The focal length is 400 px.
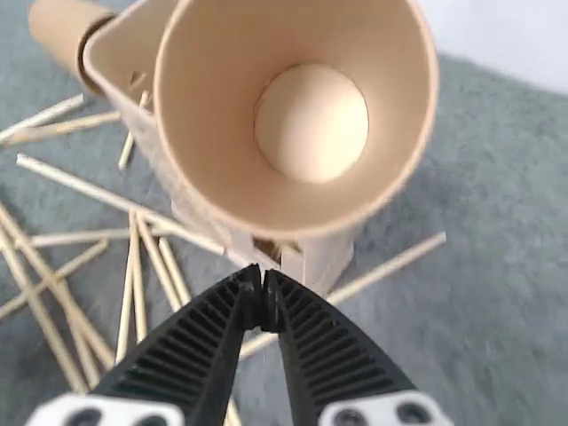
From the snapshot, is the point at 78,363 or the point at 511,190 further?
the point at 511,190

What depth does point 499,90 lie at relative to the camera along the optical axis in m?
0.39

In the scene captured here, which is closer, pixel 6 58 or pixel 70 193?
pixel 70 193

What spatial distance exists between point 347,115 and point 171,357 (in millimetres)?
131

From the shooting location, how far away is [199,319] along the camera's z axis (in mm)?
105

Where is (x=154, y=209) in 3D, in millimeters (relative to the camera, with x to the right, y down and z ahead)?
(-112, -3, 326)

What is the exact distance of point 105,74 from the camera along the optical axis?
0.20 meters

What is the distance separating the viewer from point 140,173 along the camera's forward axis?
13.38 inches

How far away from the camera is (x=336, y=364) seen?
0.09 metres

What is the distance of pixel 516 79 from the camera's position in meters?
0.40

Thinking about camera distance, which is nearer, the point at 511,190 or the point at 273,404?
the point at 273,404

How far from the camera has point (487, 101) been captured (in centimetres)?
38.4

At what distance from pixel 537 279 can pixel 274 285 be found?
0.895ft

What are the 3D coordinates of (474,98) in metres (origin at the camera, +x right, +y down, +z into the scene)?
(0.174, -0.111, 0.385)

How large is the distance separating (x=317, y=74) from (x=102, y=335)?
0.760ft

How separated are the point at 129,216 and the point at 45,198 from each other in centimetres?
7.2

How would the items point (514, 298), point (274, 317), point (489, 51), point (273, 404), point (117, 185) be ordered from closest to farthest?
1. point (274, 317)
2. point (273, 404)
3. point (514, 298)
4. point (117, 185)
5. point (489, 51)

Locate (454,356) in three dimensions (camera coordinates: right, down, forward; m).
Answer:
(0.115, 0.101, 0.284)

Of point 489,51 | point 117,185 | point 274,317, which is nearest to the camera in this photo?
point 274,317

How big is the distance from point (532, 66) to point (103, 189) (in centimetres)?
41.2

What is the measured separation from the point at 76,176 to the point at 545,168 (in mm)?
404

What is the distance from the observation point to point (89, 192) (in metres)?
0.33

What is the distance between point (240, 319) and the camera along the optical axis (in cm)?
11.4
